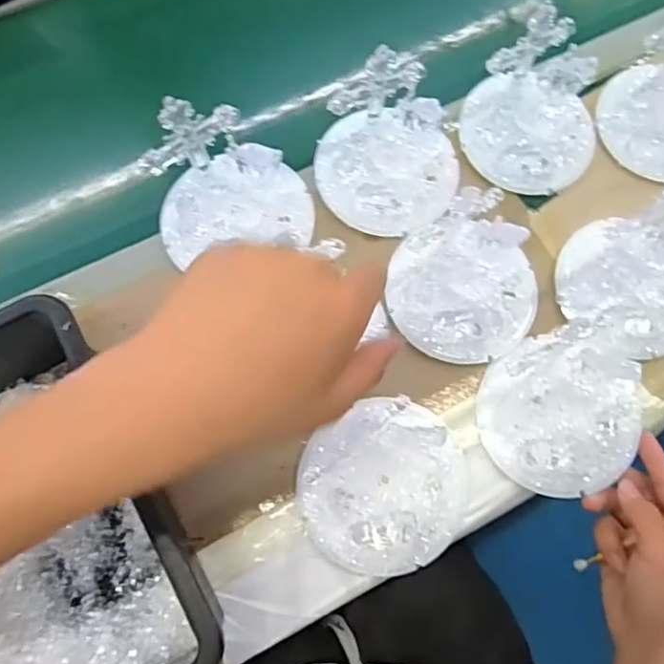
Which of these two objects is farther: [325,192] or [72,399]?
[325,192]

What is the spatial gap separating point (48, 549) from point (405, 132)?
0.443m

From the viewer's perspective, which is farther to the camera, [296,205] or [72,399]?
[296,205]

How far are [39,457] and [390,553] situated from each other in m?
0.273

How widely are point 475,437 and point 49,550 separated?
332mm

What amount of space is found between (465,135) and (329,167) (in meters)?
0.138

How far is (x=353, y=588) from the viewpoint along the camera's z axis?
44.4cm

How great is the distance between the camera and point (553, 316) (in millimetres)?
494

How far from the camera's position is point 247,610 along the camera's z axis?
0.447 metres

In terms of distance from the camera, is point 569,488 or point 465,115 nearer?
point 569,488

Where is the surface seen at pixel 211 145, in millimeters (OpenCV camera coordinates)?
(-95, -151, 479)

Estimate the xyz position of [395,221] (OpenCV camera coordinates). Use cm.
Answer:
(5.8, -9.9, 51.1)

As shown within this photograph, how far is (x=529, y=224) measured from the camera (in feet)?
1.717

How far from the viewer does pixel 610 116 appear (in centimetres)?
53.7

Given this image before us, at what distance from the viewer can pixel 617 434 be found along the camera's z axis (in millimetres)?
448

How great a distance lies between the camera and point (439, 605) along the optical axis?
0.579m

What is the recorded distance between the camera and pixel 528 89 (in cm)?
51.3

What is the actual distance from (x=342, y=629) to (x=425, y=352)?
27.9cm

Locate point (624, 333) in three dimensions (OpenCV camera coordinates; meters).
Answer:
(0.249, 0.002, 0.470)

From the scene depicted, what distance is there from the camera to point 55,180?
729mm

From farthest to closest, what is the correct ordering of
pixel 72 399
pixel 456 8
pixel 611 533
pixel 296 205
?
pixel 456 8 > pixel 296 205 > pixel 611 533 > pixel 72 399

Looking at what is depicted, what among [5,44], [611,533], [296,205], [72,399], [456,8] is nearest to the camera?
[72,399]

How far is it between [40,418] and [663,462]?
422 mm
